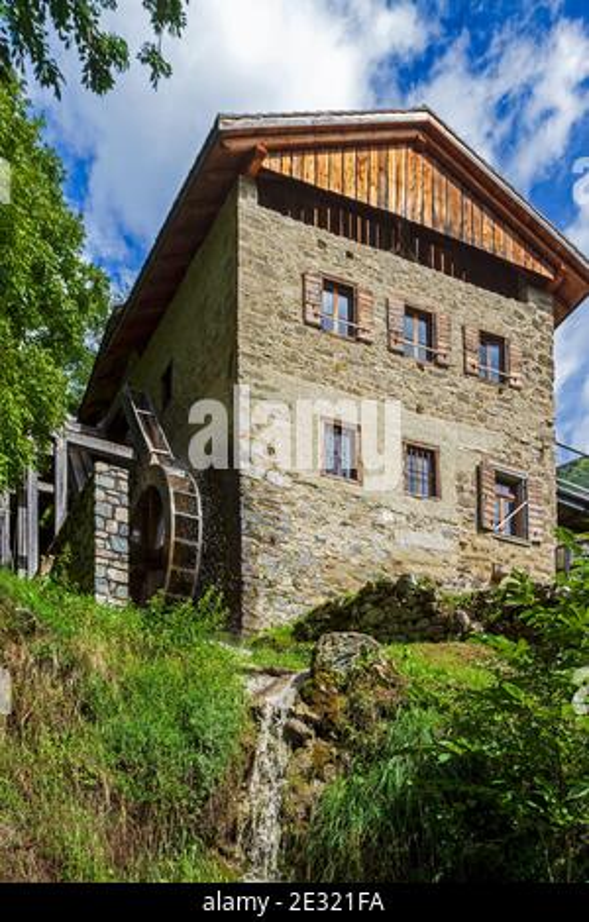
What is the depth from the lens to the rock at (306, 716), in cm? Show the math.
Edges: (293, 706), (320, 723)
Actual size parallel to the image plane ~ 27.9 cm
Apparent size = sqrt((320 - 293)**2 + (723 - 706)**2) = 32 px
Focal length ~ 1170 px
Depth = focal length * actual size / apparent size = 1170 * 27.9 / 32 = 1020.1 cm
